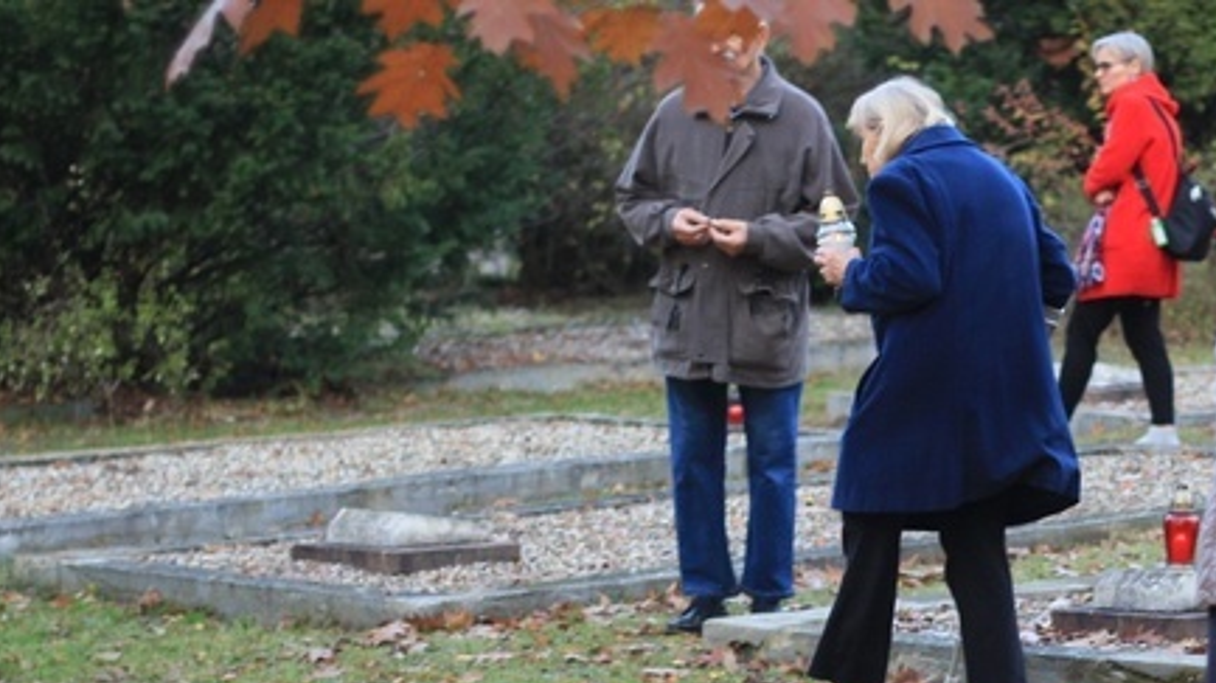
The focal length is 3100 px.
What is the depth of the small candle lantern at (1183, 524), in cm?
1070.3
